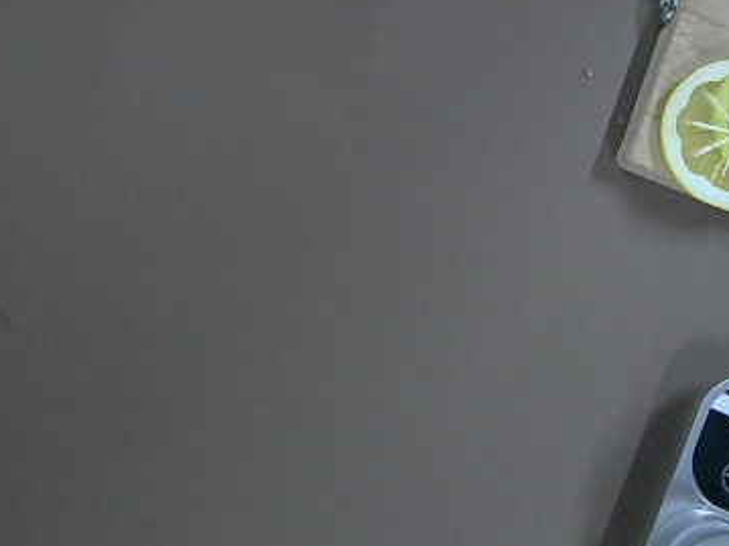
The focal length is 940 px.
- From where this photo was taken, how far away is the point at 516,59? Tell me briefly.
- Around 0.369 meters.
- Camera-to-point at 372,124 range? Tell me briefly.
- I'd say 0.366 meters.
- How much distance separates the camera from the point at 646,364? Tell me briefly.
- It's roughly 0.371 meters from the lens.
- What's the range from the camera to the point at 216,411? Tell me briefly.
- Roughly 0.364 meters from the viewpoint.
